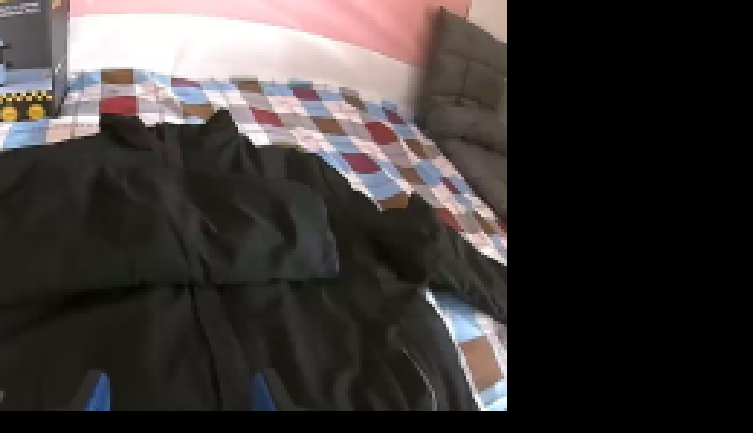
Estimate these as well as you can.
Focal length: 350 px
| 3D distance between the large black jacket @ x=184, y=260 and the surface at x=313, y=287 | 5.3 inches. |
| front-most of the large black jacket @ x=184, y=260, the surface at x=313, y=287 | The large black jacket @ x=184, y=260. |
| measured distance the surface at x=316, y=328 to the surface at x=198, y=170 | 9.7 inches. |
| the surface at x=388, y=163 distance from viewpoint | 29.7 inches. |
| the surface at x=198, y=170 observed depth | 17.5 inches. |
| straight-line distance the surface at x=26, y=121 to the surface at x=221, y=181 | 15.8 inches. |
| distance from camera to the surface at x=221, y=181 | 15.3 inches. |
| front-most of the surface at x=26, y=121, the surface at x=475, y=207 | The surface at x=26, y=121. |
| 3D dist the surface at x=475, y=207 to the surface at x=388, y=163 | 9.9 inches. |
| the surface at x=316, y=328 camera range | 11.7 inches. |
